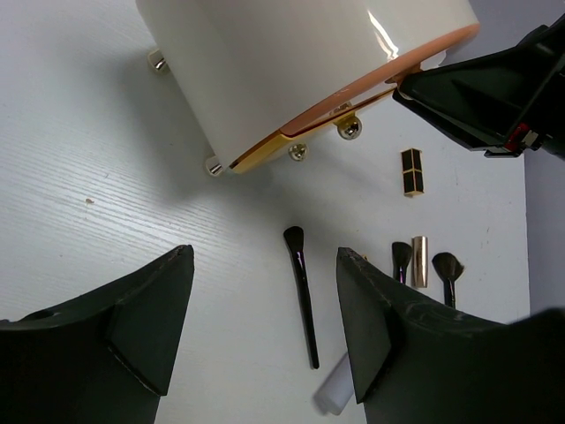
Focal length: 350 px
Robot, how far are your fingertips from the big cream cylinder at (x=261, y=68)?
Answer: 135 millimetres.
